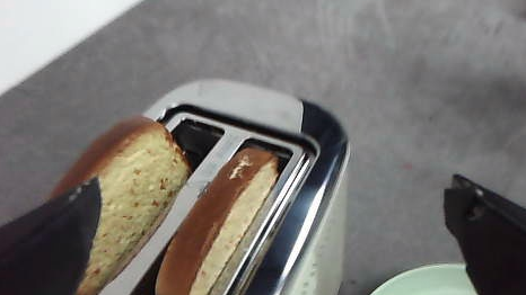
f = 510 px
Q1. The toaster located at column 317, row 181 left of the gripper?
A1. No

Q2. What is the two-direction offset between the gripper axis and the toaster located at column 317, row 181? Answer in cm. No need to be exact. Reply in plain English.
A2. The in-plane displacement from the gripper axis to the toaster located at column 317, row 181 amounts to 3 centimetres to the right and 9 centimetres down.

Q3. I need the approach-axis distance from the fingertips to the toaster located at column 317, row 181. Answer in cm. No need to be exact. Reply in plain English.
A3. The axial distance from the jaws to the toaster located at column 317, row 181 is 17 centimetres.

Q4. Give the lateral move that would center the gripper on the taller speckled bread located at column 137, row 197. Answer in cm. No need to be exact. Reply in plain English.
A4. Lining my fingers up with the taller speckled bread located at column 137, row 197 takes a sideways move of 8 centimetres to the left.

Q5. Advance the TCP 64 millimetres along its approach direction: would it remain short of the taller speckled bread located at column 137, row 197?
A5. Yes

